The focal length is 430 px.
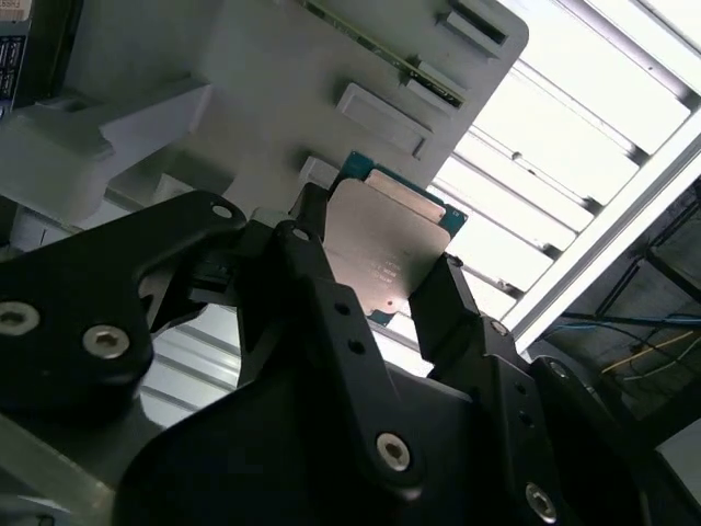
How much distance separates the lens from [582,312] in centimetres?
131.3

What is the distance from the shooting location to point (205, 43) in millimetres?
238

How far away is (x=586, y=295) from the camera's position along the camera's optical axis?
128.4cm

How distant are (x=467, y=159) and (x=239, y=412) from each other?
0.244 m

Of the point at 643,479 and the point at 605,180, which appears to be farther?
the point at 605,180

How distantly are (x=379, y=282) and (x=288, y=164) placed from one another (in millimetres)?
146

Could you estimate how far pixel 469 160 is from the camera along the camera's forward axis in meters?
0.275

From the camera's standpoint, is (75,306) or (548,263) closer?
(75,306)

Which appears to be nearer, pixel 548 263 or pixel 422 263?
pixel 422 263

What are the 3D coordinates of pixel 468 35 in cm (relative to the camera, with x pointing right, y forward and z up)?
(6.0, 21.5, 11.2)

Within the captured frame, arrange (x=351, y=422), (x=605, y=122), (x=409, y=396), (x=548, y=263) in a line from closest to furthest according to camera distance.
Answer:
(x=351, y=422) < (x=409, y=396) < (x=605, y=122) < (x=548, y=263)

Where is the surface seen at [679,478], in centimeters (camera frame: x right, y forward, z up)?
(84.5, 109.7, -55.6)

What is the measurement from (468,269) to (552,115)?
0.374 feet

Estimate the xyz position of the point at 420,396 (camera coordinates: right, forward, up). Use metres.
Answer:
(0.014, 0.084, -0.026)

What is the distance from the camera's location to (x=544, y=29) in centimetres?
24.0

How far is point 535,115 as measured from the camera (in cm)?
26.2

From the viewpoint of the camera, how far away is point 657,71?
25.1 cm

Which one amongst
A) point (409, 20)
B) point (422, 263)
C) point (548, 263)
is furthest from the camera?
point (548, 263)

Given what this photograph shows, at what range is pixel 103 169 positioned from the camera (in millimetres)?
138

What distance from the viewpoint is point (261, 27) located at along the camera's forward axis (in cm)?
23.4

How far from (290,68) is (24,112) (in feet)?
0.484

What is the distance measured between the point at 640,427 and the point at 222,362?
4.473ft

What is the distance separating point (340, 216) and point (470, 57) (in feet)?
0.518
